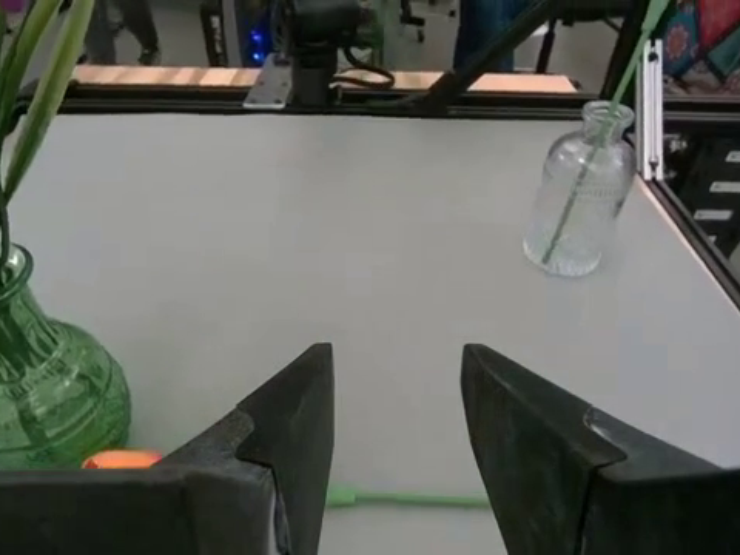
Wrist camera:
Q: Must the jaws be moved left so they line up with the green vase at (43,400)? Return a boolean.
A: True
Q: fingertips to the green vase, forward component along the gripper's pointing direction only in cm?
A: 9.7 centimetres.
